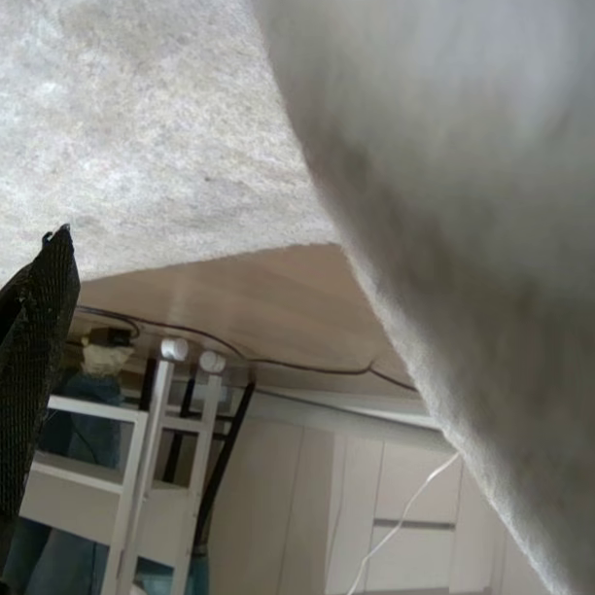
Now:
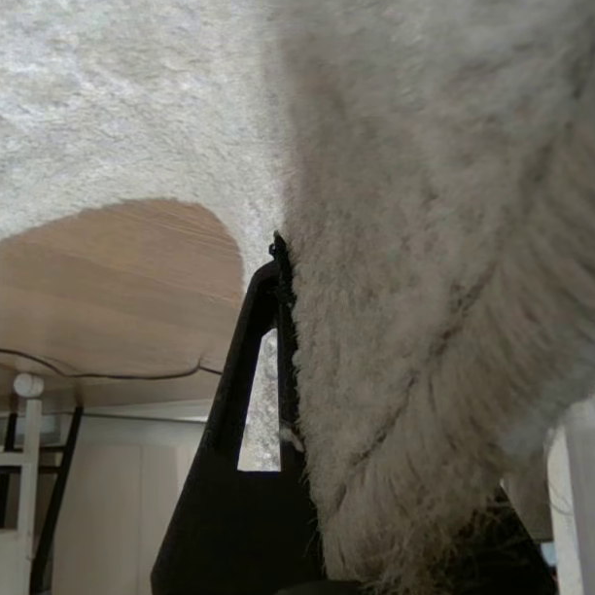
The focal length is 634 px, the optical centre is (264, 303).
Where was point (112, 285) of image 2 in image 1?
[302, 296]
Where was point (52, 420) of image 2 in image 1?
[226, 391]
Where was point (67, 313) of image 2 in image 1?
[259, 312]
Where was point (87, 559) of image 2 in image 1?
[242, 523]
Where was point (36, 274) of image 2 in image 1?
[239, 281]
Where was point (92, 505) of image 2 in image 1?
[252, 474]
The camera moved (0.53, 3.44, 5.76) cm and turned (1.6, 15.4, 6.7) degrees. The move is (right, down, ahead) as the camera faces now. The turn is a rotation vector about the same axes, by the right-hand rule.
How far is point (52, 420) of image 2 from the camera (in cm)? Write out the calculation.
In image 1: (226, 391)
Lens distortion: small
With the camera's turn undone = (226, 391) rotated by (-1.6, -15.4, -6.7) degrees = (60, 429)
Disparity in y = 429 - 420 = 9 px, too small to triangulate
Estimated depth ≈ 172.5 cm
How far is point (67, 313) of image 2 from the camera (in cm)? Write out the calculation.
In image 1: (259, 312)
Lens distortion: small
With the camera's turn undone = (259, 312) rotated by (-1.6, -15.4, -6.7) degrees = (87, 341)
Disparity in y = 341 - 313 = 28 px
Pixels from centre = 341 - 303 = 38 px
Depth = (focal length · move down - pixels from centre · move ahead) / disparity = (634 · 3.44 - 38 · 5.76) / 28 = (2180.96 - 218.88) / 28 = 1962.08 / 28 = 70.1 cm
